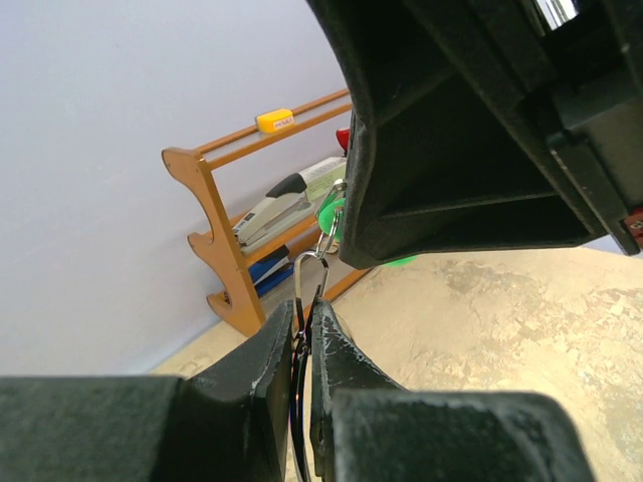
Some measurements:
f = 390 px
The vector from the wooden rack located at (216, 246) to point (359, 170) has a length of 457 millimeters.
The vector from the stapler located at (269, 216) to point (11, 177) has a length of 324 millimeters.
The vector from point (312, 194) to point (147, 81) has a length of 291 millimeters.
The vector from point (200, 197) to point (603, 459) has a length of 494 millimeters.
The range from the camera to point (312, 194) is 632 millimeters.
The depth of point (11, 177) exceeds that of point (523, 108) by 421 millimeters.
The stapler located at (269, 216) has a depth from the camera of 557 millimeters.
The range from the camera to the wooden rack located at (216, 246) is 519 millimeters.
